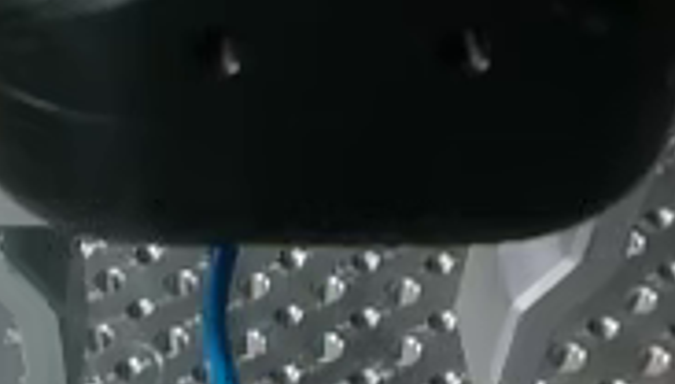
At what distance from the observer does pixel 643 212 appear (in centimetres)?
32.2

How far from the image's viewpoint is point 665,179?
33.2cm

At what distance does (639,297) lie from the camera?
11.76 inches

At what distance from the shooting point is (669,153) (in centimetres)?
34.1

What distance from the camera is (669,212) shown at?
0.321 metres

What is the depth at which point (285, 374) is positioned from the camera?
0.281 meters

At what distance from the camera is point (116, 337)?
0.940ft
